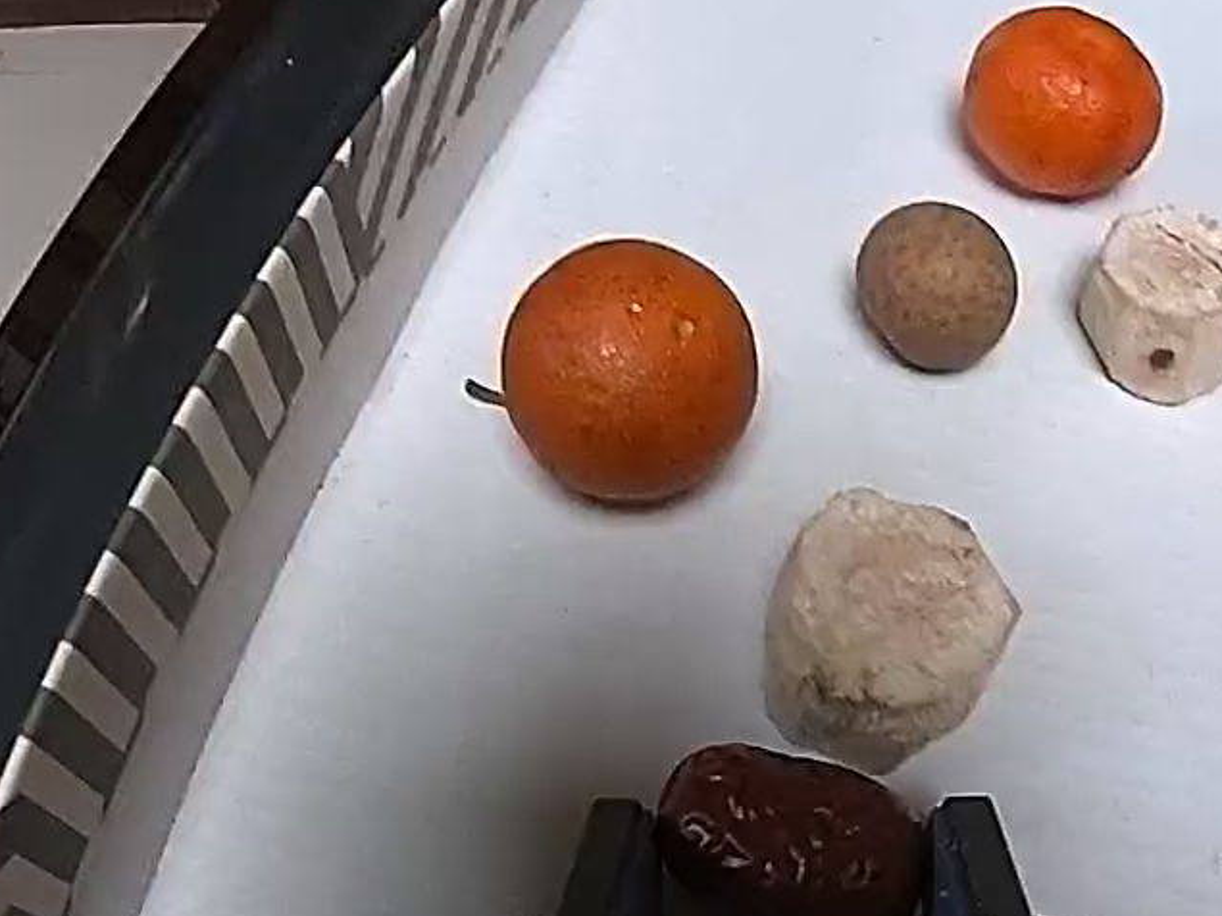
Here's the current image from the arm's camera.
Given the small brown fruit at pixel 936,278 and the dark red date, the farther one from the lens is the small brown fruit.
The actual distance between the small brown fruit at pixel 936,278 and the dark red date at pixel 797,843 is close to 77 millimeters.
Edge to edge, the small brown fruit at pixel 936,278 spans 22 millimeters.
